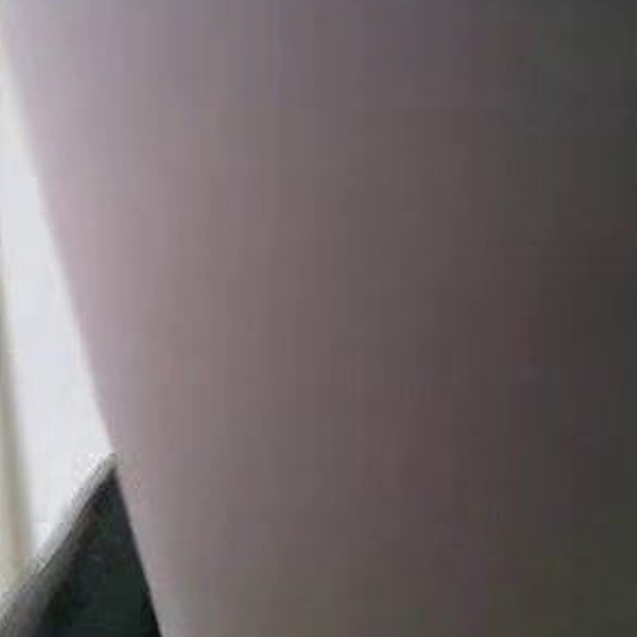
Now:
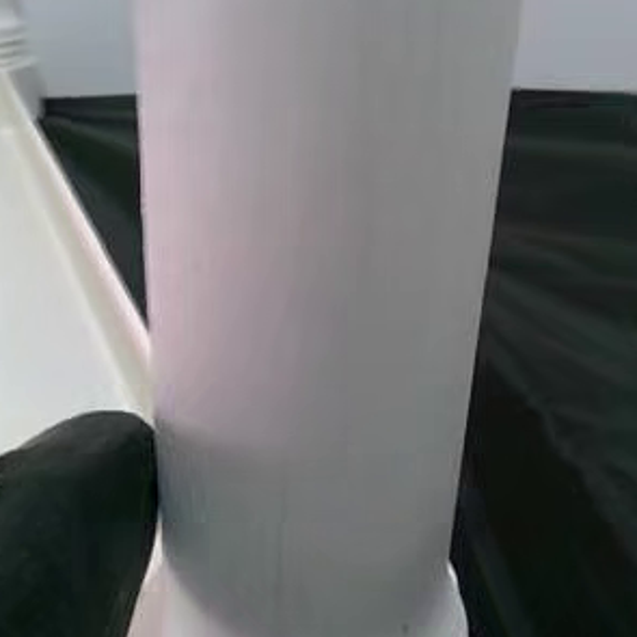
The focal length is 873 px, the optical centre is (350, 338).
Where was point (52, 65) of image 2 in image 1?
out of view
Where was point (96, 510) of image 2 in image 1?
on the gripper
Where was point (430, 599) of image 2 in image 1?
on the gripper
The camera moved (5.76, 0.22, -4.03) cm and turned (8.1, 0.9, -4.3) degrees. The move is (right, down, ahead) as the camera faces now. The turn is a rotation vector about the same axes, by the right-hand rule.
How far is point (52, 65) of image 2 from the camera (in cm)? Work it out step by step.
In image 1: out of view, so can't triangulate
Estimated depth ≈ 49.8 cm
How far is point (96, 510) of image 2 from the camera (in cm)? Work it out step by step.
In image 1: it moves with the camera, so can't triangulate
Estimated depth ≈ 7.8 cm
